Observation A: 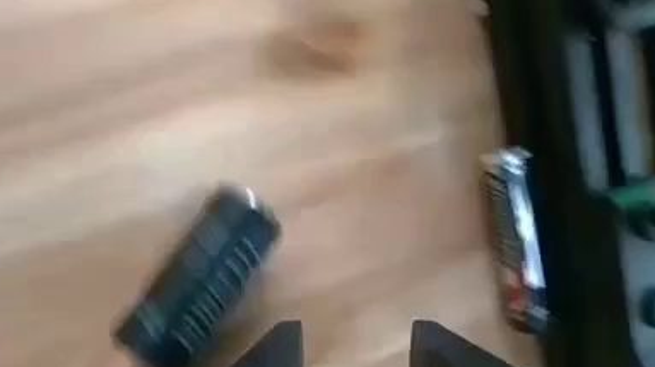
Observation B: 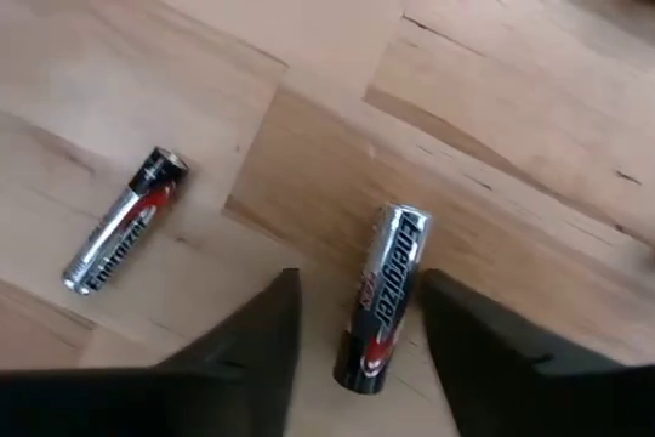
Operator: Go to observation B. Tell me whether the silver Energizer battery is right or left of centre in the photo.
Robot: left
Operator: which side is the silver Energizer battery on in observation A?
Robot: right
